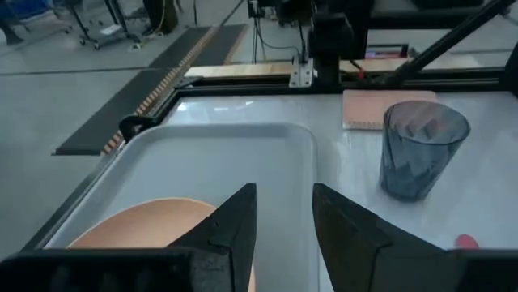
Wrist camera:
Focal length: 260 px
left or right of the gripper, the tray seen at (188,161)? Pretty sure it's left.
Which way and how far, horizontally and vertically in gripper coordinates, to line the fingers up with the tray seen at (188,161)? Shift 14.7 cm to the left and 13.4 cm down.
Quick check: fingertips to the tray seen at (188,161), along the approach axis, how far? 35.2 cm in the pointing direction.
